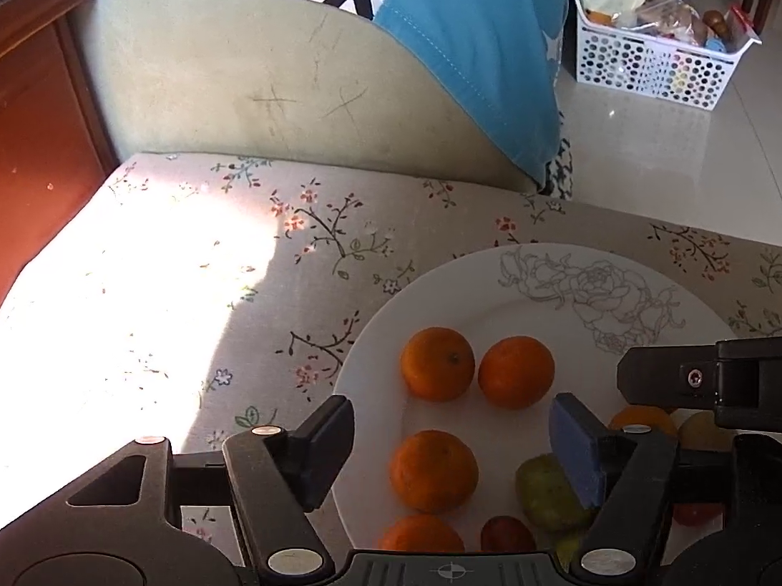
### If the image were rotated by four quarter turns, would the white plate at <593, 304> sit on the left or right?
right

### Which half, top or bottom, does the white plate at <593, 304> occupy after the frame is given a three-quarter turn anticlockwise?
bottom

